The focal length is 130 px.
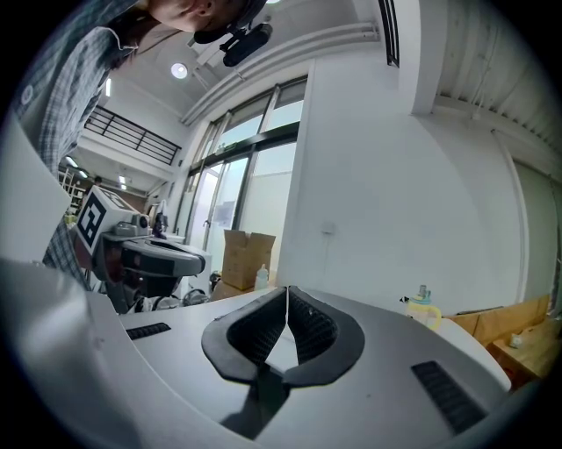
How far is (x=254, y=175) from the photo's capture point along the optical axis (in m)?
1.948

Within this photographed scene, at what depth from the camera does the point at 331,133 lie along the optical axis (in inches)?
42.29

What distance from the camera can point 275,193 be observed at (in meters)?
1.683

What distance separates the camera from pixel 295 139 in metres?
1.670

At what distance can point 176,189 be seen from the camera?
3.012 metres

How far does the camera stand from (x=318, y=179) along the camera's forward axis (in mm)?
1058

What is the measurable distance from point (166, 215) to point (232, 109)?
343.9cm

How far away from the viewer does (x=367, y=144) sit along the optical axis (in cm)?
89.7

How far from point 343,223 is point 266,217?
3.354ft

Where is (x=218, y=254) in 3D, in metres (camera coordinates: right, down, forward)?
(-1.055, 0.522, 1.944)

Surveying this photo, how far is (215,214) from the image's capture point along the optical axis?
2.160 m

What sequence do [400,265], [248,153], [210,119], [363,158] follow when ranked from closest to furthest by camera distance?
1. [400,265]
2. [363,158]
3. [248,153]
4. [210,119]

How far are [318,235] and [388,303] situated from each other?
0.686 m

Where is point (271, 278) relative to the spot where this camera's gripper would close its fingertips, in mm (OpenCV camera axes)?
(-121, 507, 1143)

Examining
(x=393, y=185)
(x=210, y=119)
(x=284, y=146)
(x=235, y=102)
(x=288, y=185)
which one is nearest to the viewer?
(x=393, y=185)

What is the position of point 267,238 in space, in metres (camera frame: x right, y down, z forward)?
(-0.144, 0.142, 1.090)

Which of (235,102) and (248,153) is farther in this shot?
(235,102)

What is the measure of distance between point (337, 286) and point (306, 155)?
1.133 m

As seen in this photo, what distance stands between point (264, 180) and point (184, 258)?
1.821m

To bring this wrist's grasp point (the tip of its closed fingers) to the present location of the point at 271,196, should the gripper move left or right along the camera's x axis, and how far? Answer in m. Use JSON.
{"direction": "left", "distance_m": 0.162}

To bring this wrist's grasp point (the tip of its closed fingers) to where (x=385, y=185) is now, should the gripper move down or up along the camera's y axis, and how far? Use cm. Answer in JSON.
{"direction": "up", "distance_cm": 31.4}

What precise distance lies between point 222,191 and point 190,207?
47.12 inches

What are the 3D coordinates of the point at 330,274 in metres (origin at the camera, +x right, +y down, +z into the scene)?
(0.326, 0.377, 0.879)

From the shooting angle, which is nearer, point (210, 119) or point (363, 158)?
point (363, 158)

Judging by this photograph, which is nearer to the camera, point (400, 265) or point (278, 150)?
point (400, 265)

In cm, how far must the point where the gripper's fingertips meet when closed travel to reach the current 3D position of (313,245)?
91.0

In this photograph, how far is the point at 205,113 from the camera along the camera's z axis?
10.486 ft
